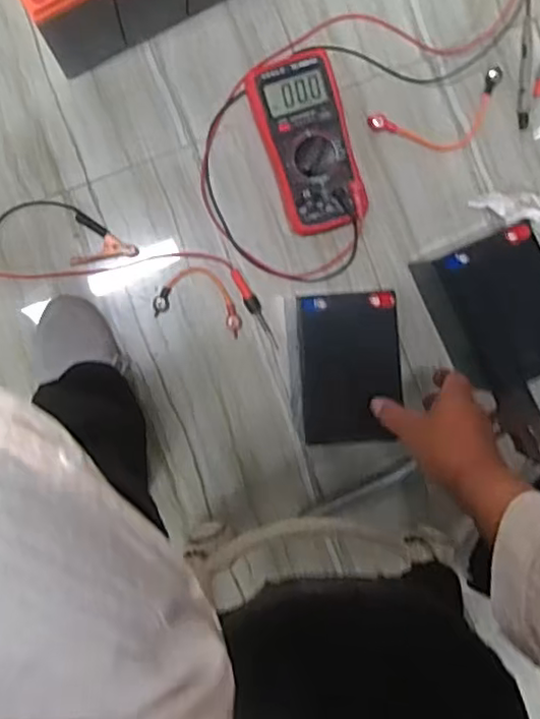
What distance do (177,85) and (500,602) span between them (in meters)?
0.618

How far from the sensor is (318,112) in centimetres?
69.9

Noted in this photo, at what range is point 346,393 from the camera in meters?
0.687

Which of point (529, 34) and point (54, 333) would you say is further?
point (529, 34)

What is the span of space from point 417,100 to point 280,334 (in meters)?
0.326

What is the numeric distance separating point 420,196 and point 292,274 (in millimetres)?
181

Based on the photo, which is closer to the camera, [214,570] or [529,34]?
[214,570]

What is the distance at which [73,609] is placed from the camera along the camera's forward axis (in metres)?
0.270

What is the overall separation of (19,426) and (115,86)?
56.0 centimetres

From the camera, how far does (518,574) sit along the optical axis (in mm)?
445

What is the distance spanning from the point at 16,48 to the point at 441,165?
20.97 inches

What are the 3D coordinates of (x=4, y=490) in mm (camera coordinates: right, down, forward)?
(-120, 57, 281)

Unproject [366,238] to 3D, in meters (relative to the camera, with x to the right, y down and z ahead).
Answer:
(0.111, -0.151, 0.773)

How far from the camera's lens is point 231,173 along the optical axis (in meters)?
0.744

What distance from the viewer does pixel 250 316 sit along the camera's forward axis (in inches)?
29.80

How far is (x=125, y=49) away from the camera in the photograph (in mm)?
714

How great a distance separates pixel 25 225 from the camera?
725 mm

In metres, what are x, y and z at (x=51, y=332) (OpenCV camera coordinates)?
(-0.249, -0.034, 0.694)

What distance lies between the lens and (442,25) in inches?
29.76

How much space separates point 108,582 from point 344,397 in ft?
1.416
